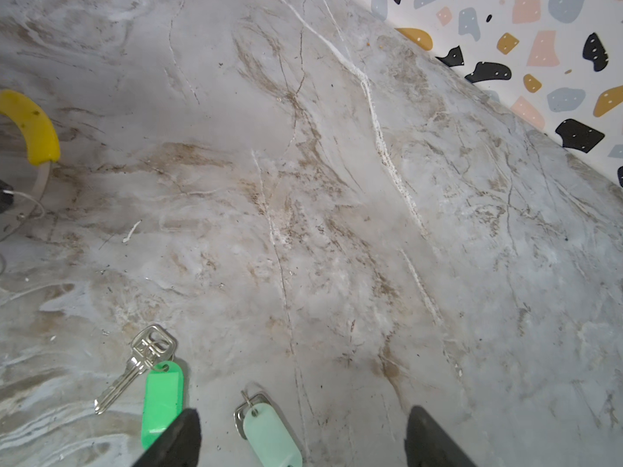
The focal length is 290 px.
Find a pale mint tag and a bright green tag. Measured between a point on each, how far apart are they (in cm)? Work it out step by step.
Pale mint tag: pixel (274, 444), depth ≈ 18.7 cm
Bright green tag: pixel (163, 400), depth ≈ 17.9 cm
Difference across the image ≈ 7.4 cm
Depth difference = 18.7 − 17.9 = 0.8 cm
Total distance = √(difference across the image² + depth difference²) = √(7.4² + 0.8²) = 7.4 cm
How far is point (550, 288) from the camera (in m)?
0.301
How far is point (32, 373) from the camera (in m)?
0.171
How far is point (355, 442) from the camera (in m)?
0.203
